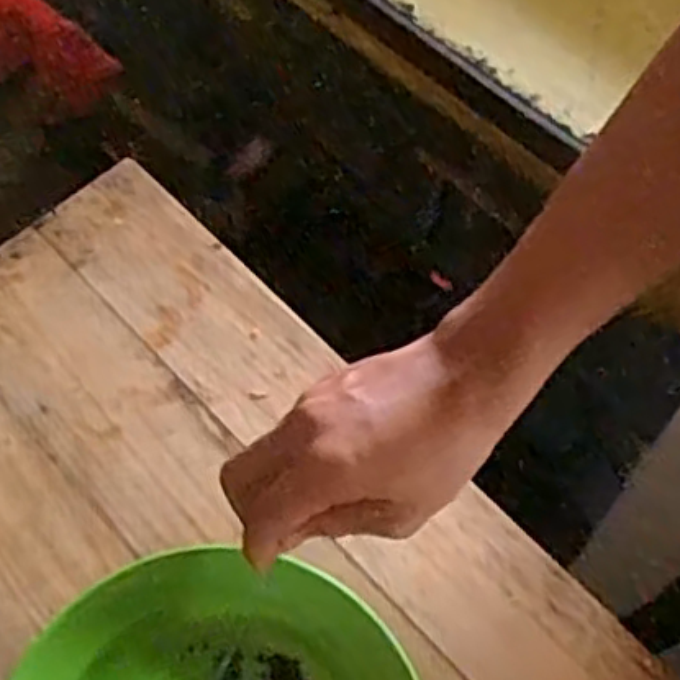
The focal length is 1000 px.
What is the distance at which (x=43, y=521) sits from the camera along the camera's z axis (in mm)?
560

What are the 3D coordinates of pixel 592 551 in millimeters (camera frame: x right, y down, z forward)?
(194, 164, 794)

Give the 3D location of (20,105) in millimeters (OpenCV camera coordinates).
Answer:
(-532, -389, 1617)

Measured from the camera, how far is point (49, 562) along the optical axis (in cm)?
55.0

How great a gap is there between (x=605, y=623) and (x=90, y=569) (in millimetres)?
283

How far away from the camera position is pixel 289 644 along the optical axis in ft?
1.747

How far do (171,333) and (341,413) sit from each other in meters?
0.192

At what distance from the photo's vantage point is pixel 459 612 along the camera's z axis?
0.552 metres

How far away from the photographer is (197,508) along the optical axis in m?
0.568

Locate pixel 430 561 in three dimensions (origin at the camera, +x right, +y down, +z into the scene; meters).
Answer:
(0.049, 0.123, 0.564)

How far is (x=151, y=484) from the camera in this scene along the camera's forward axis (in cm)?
57.4

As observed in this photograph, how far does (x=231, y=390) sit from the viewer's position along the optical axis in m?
0.600

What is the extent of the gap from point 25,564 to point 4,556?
0.013 meters

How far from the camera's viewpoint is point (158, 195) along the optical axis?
2.197 feet

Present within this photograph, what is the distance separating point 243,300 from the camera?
2.056 ft

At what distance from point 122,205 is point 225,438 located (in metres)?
0.182

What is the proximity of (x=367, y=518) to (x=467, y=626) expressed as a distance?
12.0 cm
